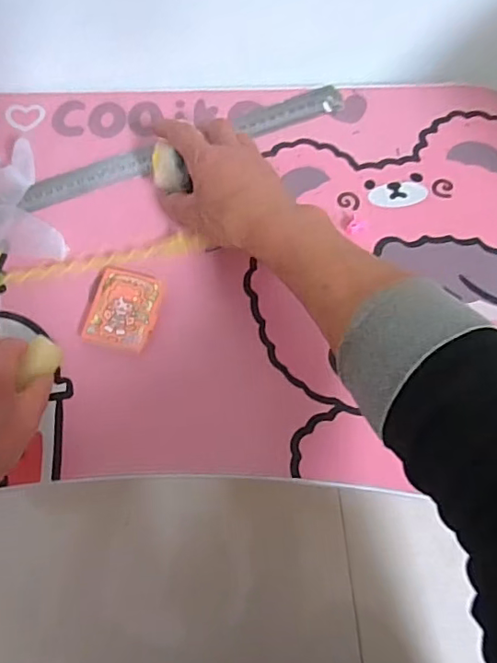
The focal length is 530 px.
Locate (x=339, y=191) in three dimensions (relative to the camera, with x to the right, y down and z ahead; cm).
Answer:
(7.6, -12.3, 49.8)

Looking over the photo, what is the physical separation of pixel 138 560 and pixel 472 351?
493 millimetres

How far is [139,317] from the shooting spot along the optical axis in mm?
420

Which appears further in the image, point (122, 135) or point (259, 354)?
point (122, 135)

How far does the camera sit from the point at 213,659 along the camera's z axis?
0.60 m

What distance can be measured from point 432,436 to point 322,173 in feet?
1.02

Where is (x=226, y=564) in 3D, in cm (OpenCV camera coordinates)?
(-2.8, 28.2, 62.8)

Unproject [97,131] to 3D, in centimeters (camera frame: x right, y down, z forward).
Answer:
(-14.5, -19.0, 49.9)

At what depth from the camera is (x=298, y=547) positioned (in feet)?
2.08

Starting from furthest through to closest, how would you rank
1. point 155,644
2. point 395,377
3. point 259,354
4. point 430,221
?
point 155,644 > point 430,221 > point 259,354 > point 395,377

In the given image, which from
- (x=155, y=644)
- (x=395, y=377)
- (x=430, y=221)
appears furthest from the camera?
(x=155, y=644)

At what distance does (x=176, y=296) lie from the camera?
443mm

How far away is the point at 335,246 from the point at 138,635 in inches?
19.98

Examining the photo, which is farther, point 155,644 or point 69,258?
point 155,644

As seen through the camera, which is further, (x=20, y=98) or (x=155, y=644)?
(x=155, y=644)

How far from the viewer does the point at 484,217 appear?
50.2cm

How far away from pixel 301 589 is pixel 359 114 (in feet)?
1.69

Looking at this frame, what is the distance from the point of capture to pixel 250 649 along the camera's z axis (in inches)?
23.83

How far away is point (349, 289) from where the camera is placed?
31.7cm

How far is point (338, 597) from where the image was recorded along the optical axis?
2.024 ft

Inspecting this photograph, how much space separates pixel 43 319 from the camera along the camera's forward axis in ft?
1.40

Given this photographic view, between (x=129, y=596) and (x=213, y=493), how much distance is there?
0.16 meters
